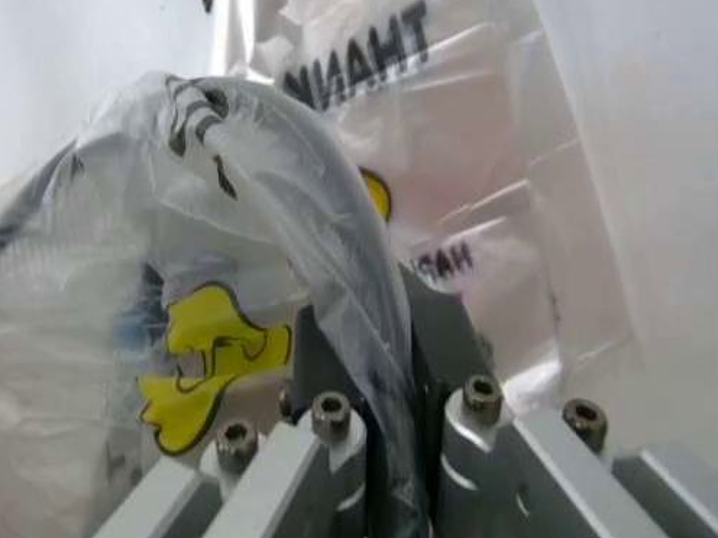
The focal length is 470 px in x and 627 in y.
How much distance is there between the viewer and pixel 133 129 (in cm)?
14.5

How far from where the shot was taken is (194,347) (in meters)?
0.151

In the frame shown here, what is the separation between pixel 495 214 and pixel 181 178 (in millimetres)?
295

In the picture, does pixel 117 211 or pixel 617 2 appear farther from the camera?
pixel 617 2

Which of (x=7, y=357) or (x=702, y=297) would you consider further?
(x=702, y=297)

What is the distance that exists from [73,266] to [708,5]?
0.383 m

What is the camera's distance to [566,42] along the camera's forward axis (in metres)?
0.350

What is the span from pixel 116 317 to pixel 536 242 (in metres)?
0.319

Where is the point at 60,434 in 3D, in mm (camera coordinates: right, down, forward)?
(-102, 42, 151)

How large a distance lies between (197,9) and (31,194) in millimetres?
312

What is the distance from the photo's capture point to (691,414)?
0.392m

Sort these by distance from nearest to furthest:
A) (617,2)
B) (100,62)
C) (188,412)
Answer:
(188,412), (617,2), (100,62)

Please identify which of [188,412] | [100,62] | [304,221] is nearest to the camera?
[304,221]

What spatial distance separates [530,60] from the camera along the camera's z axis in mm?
342

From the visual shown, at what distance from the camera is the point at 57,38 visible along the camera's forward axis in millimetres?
488

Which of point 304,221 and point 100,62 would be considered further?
point 100,62

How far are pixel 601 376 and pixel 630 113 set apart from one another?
158 mm

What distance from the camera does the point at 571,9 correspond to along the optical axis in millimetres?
344

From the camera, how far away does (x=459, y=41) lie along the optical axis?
348 millimetres

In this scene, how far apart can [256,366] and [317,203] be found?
0.057m

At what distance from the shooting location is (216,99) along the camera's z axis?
0.407ft

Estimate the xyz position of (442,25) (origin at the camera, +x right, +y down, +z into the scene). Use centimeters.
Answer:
(5.9, -13.1, 34.8)

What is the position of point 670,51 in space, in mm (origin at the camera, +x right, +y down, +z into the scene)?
(206, -108, 334)
